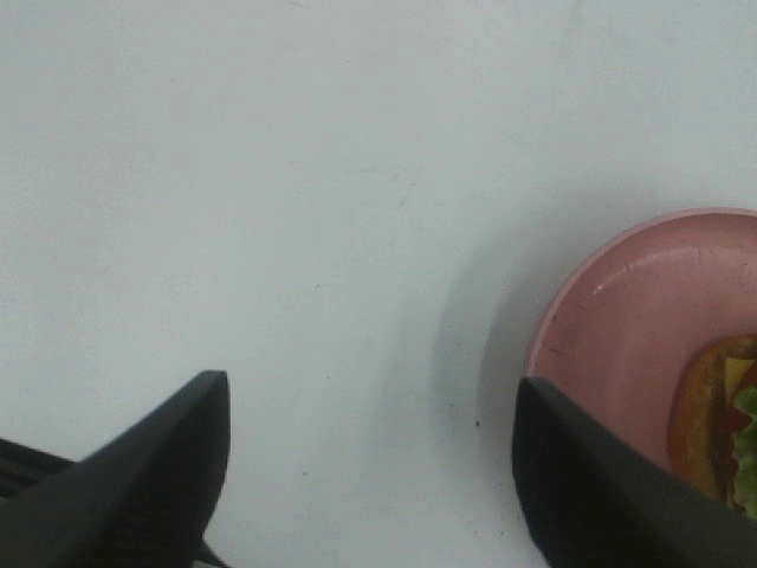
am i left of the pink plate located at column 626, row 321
Yes.
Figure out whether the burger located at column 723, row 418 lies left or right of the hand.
Hmm, right.
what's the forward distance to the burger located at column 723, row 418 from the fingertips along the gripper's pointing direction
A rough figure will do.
0.10 m more.
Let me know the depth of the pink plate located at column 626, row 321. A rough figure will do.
About 0.29 m from the camera.
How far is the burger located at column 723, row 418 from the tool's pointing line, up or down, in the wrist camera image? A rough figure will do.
Roughly 0.07 m down.
